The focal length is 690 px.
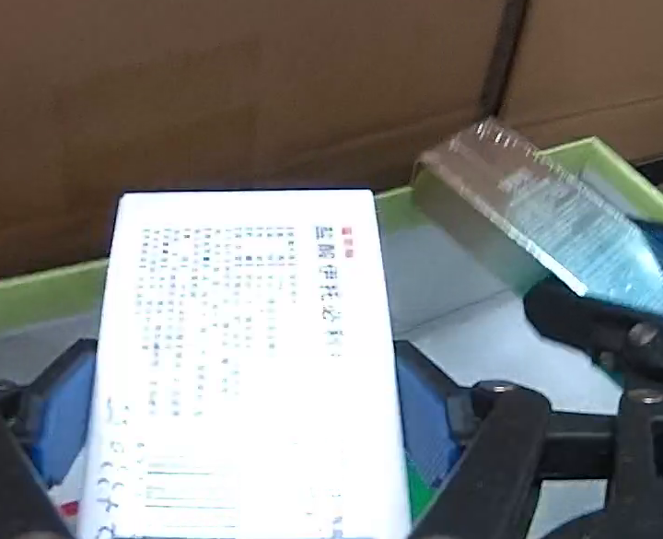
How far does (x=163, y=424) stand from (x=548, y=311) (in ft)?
0.39

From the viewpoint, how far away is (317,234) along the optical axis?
0.528 feet

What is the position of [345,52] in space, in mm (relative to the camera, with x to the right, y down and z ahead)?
(6, -77, 237)

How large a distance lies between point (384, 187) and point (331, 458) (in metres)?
0.19

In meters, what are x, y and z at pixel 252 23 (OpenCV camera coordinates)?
(-0.024, -0.077, 0.206)

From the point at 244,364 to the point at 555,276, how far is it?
0.10 m

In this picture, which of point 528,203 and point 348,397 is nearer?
point 348,397

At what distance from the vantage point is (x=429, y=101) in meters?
0.28

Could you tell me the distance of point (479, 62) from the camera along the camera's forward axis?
0.28m

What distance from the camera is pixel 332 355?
138mm

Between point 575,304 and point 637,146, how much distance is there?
0.30 metres

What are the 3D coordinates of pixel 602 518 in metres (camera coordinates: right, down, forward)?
(0.030, 0.028, 0.069)

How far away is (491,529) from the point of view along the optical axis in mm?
71

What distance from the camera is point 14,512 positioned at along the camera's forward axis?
2.67 inches

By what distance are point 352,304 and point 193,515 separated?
5.7 centimetres

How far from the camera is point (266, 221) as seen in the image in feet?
0.53

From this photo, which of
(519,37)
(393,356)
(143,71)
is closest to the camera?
(393,356)

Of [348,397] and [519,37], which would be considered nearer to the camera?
[348,397]

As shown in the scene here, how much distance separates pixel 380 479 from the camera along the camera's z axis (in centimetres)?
12.2

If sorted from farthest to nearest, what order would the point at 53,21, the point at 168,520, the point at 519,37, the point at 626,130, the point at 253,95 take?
the point at 626,130 > the point at 519,37 > the point at 253,95 > the point at 53,21 > the point at 168,520

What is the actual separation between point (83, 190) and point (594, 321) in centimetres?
16.0

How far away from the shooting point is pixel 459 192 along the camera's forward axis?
8.16 inches

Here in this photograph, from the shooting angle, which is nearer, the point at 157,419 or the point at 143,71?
the point at 157,419
